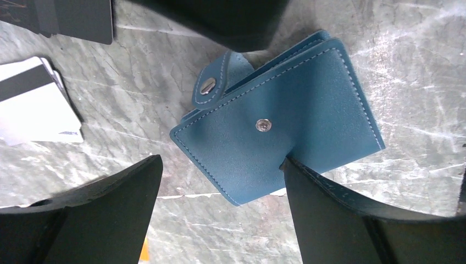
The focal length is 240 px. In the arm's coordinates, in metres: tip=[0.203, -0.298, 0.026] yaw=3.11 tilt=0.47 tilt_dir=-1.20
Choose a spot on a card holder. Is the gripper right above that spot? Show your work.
Card holder: pixel (287, 109)
Spot straight below the gripper: (222, 161)
Gap right in the picture ≈ 0.036 m
Gap up in the picture ≈ 0.039 m
Picture right, in the arm's axes = (cos(yaw), sin(yaw)) = (cos(3.11), sin(3.11)) = (-1.000, 0.032)
Picture up, in the arm's axes = (-sin(yaw), cos(yaw)) = (-0.032, -1.000)
Move = gap right × picture right + gap up × picture up = 0.036 × (-1.000, 0.032) + 0.039 × (-0.032, -1.000) = (-0.037, -0.038) m
Goal = tip + move = (0.203, -0.298) + (-0.037, -0.038) = (0.166, -0.336) m
Distance to move = √((-0.037)² + (-0.038)²) = 0.053 m
Lined up (within 0.02 m)? 0.053 ≥ 0.02, so no
